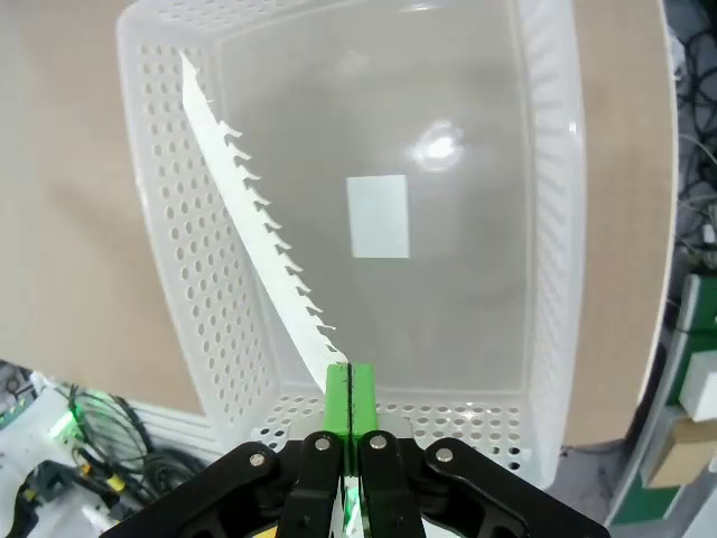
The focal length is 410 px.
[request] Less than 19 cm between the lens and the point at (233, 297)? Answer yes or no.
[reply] No
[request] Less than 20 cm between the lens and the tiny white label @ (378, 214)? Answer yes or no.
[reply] No
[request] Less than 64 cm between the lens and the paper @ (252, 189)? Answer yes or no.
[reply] Yes
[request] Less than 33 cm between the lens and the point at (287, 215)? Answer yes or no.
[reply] Yes
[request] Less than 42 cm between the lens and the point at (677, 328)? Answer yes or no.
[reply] No
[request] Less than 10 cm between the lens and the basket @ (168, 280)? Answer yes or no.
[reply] No
